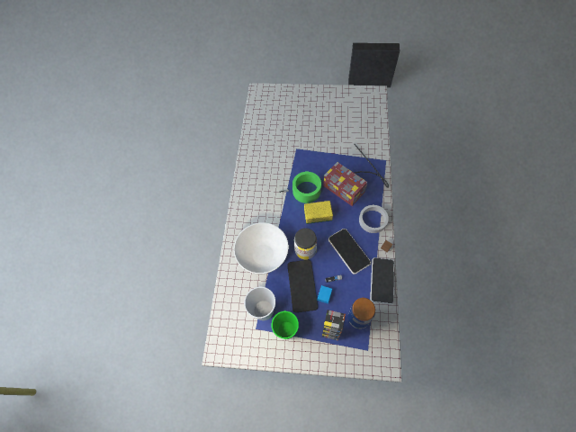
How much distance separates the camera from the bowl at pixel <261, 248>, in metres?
1.212
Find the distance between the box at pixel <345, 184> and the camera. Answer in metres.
1.229
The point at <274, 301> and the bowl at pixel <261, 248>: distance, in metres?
0.216
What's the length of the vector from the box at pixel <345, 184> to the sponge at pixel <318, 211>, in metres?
0.128
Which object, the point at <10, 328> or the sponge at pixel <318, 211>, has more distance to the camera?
point at <10, 328>
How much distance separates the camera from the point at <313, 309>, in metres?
1.113
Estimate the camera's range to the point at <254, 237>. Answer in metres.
1.214
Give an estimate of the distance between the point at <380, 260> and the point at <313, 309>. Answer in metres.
0.258
